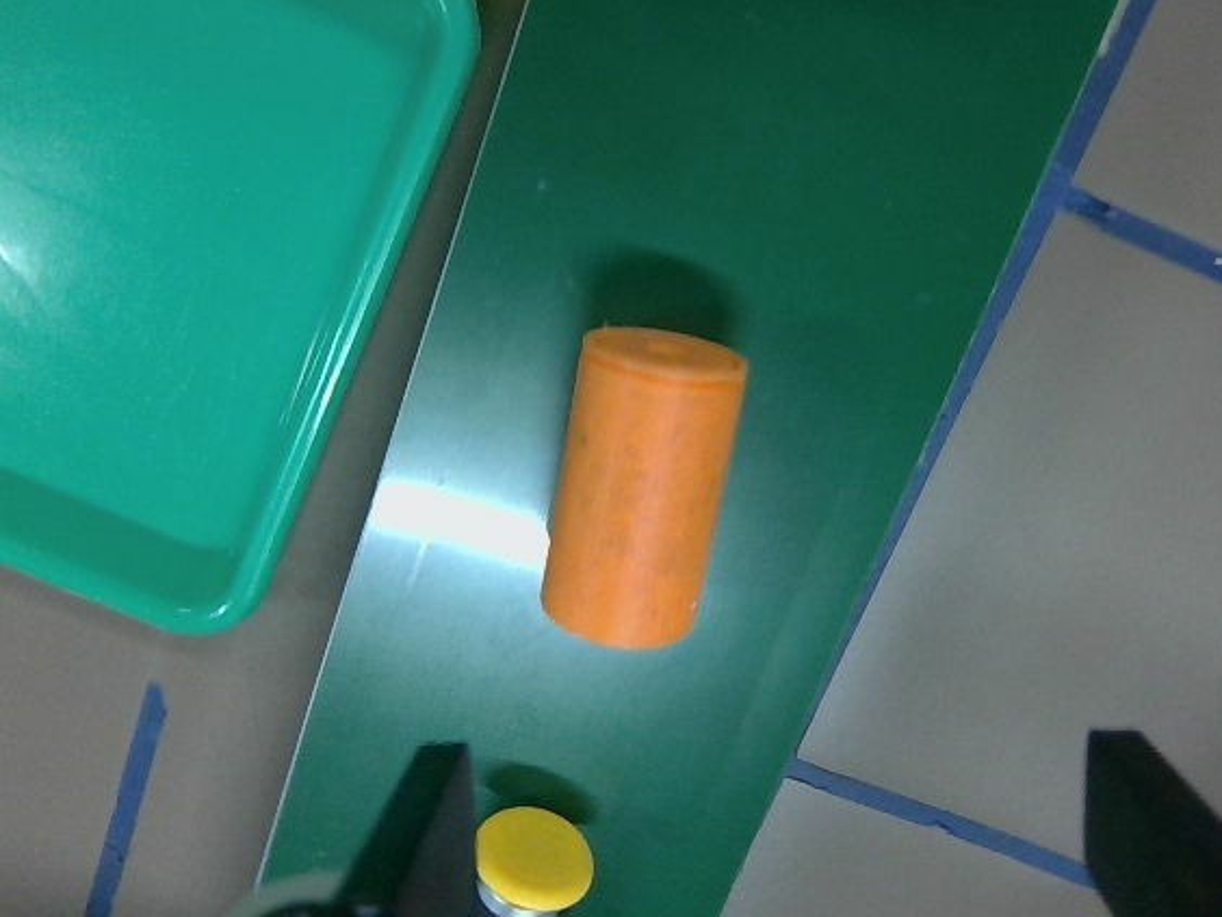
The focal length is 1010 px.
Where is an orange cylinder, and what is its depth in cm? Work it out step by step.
Location: (657, 395)
Edge pixels: (608, 645), (670, 332)
Apparent size = sqrt((670 - 608)^2 + (645 - 332)^2) = 319 px
True size: about 8.8 cm
Depth = focal length * true size / apparent size = 1010 * 8.8 / 319 = 27.9 cm
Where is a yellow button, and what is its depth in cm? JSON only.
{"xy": [531, 853], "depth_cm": 31.5}
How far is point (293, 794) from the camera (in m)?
0.323
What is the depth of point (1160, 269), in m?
0.362
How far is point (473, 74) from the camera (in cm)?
33.6
